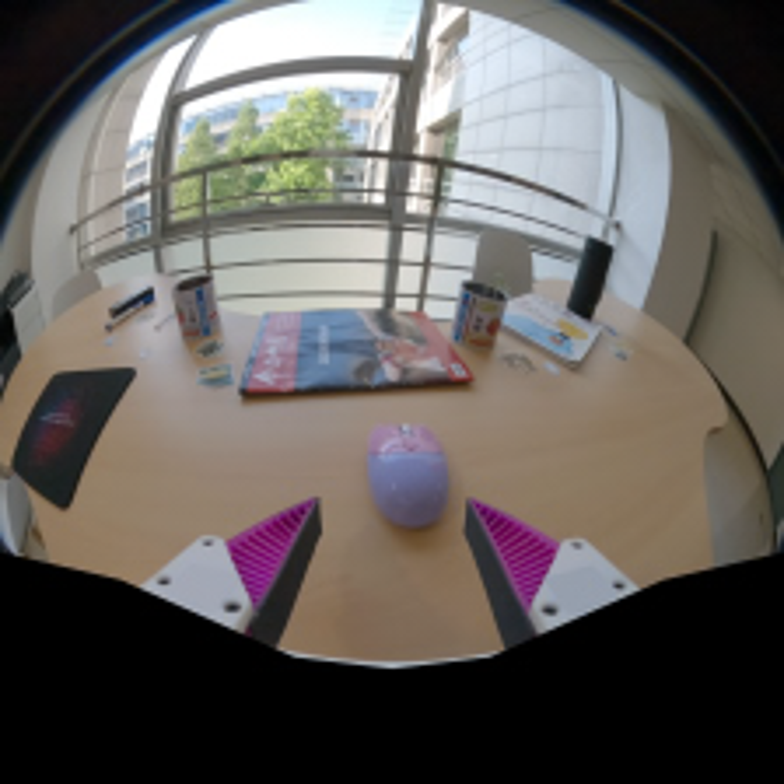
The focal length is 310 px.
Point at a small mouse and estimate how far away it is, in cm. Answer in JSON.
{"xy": [407, 467], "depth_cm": 22.7}
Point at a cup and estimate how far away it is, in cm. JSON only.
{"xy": [481, 306], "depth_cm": 40.5}
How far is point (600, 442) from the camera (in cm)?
31.1
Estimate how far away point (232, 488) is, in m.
0.225
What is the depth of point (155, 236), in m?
1.274
